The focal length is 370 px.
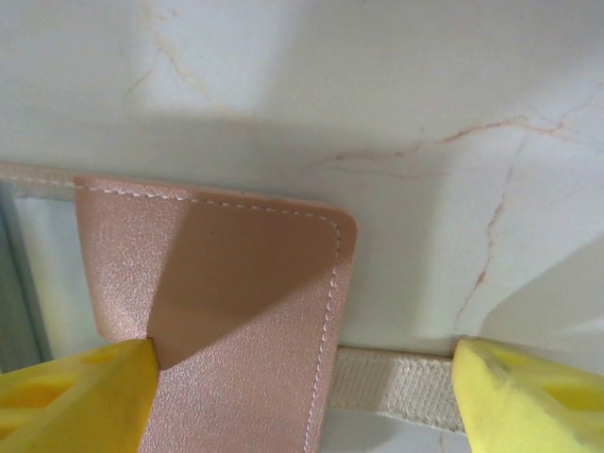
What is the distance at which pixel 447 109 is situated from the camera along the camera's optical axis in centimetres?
6.9

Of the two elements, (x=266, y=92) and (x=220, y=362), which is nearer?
(x=266, y=92)

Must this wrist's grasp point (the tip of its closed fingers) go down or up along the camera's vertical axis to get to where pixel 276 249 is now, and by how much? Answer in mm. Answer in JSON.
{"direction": "up", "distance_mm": 29}

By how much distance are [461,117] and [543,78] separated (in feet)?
0.049

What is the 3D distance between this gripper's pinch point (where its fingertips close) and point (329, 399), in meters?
0.016

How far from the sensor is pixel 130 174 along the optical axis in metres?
0.077

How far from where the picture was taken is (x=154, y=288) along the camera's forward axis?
8.4 cm

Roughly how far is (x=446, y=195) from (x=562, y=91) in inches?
1.06

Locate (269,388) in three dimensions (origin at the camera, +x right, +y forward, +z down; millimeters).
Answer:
(-8, 94, 41)

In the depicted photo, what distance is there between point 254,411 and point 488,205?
3.02 inches

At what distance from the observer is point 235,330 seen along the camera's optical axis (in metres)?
0.088

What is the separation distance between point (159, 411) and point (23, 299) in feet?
0.147

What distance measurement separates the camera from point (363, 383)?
0.322 feet

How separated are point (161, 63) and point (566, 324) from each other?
0.106 m

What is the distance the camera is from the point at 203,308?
3.37 inches

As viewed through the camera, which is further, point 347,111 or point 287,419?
point 287,419

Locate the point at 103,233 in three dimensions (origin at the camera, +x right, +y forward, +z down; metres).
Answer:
(-0.043, 0.080, 0.002)

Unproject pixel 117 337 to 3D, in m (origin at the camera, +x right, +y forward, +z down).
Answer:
(-0.045, 0.091, 0.027)

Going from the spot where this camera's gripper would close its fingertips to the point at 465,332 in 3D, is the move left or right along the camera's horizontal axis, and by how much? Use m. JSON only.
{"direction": "right", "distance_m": 0.039}

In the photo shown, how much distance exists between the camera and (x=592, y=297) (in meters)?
0.085

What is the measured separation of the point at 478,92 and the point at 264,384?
8.1cm

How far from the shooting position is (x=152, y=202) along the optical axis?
76 millimetres

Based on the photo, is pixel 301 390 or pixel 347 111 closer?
pixel 347 111

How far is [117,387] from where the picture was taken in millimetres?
76

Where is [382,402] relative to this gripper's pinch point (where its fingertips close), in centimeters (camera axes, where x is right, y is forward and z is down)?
(2.1, 0.8, 1.5)
